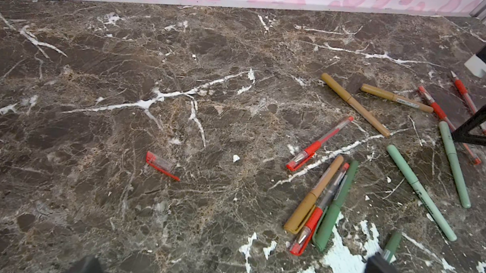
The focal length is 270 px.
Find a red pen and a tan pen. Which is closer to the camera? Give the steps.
Red pen: pixel (303, 238), depth: about 32.7 cm
Tan pen: pixel (328, 79), depth: about 46.7 cm
Depths: 32.7 < 46.7
Answer: red pen
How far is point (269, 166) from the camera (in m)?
0.374
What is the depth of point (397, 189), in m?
0.399
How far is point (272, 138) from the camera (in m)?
0.397
